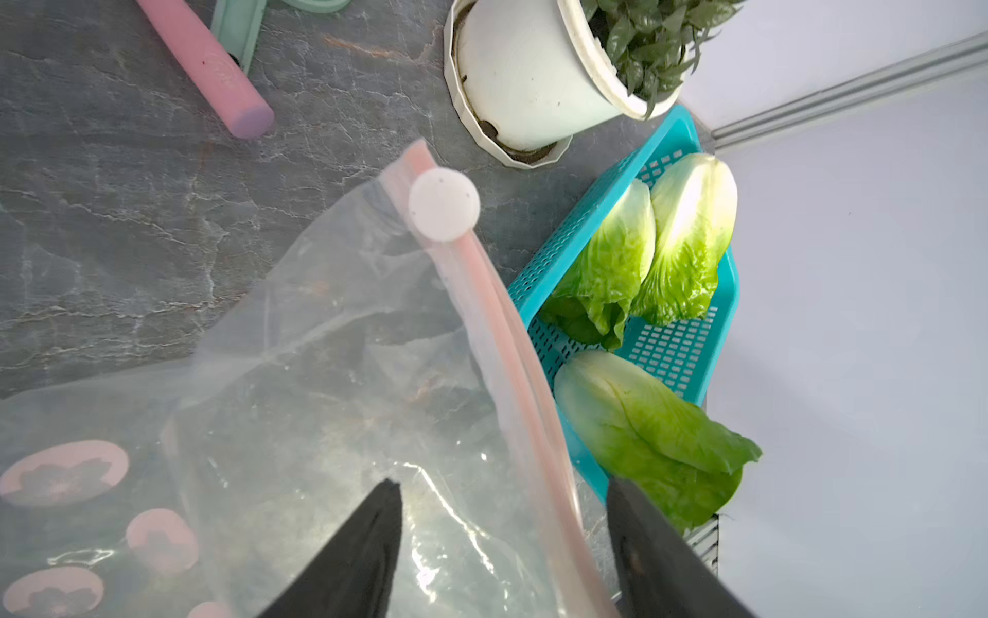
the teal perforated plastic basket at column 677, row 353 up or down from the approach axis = down
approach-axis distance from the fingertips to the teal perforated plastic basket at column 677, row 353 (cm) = 31
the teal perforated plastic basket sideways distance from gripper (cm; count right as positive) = +23
